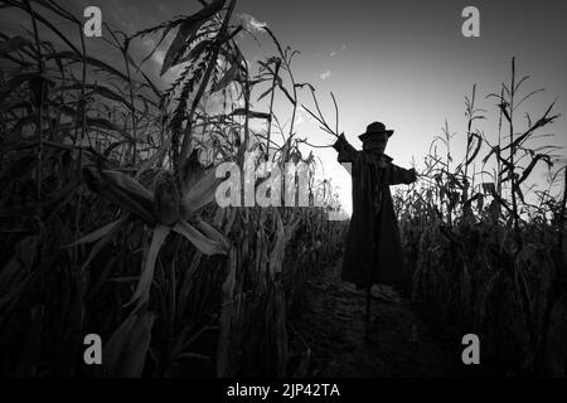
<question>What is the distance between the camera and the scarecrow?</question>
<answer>Approx. 2.87 m</answer>
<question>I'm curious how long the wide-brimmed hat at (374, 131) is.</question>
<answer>Approx. 0.33 m</answer>
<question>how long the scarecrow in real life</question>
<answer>Approx. 1.96 m</answer>
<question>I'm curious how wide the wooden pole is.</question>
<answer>Approx. 0.03 m</answer>
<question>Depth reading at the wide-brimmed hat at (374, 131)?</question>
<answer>Approx. 2.89 m</answer>
